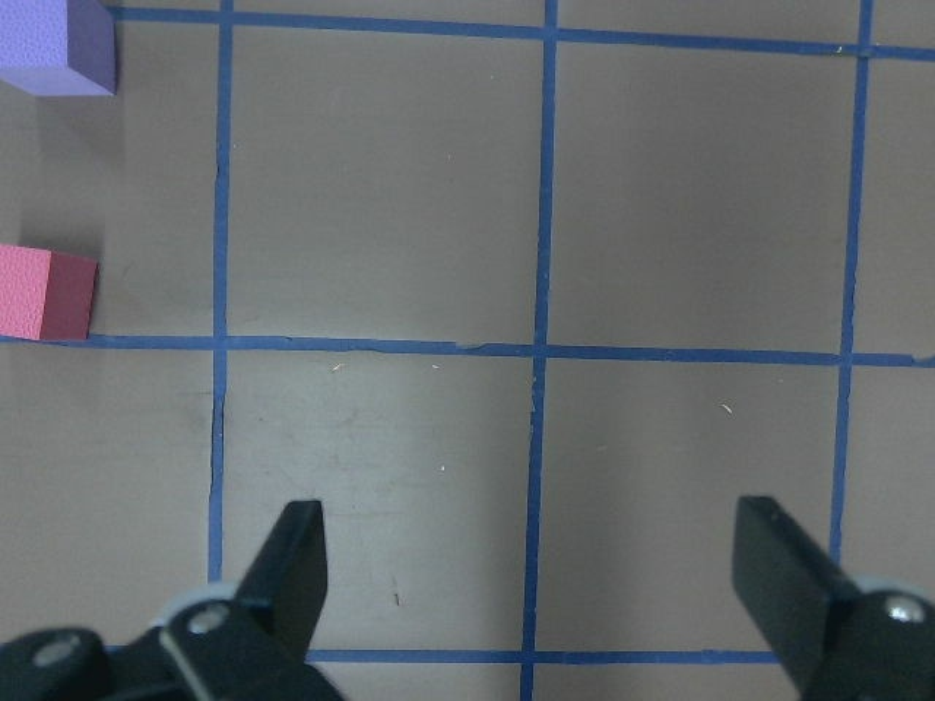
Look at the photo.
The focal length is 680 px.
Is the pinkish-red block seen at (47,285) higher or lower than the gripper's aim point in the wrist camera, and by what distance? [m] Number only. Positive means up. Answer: 0.019
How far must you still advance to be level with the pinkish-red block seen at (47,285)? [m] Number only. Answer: 0.291
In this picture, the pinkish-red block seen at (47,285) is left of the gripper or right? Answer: left
